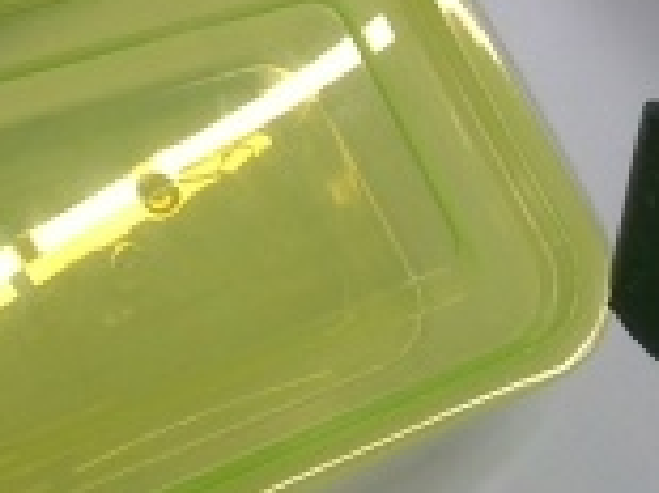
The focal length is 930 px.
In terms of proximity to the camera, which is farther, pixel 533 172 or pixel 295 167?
pixel 295 167

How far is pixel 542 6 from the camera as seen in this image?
0.859 feet

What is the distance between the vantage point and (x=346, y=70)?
0.757 feet

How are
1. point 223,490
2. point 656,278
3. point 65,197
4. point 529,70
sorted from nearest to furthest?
point 656,278
point 223,490
point 65,197
point 529,70

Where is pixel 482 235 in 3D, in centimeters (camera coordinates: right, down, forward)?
(3.0, -0.2, 19.2)

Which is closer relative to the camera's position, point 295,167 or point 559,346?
point 559,346

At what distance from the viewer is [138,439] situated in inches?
7.47

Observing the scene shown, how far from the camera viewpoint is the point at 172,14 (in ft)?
0.586

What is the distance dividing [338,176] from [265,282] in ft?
0.109

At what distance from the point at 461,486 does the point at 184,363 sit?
0.213ft

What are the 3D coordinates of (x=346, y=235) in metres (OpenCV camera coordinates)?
(0.003, -0.003, 0.219)

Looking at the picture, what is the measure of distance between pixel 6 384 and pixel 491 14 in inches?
6.28

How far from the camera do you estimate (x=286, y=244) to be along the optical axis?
0.214 metres

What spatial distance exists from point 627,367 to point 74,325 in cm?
12.9

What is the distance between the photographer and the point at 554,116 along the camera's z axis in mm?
249

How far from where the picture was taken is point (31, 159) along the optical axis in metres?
0.202

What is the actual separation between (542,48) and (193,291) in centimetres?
12.1

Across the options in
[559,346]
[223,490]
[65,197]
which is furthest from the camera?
[65,197]

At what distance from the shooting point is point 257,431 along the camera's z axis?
197 mm

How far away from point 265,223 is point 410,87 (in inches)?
1.87

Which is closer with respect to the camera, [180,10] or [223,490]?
[223,490]

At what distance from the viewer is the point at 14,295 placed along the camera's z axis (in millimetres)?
191

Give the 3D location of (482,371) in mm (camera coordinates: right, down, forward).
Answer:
(26, 21, 166)
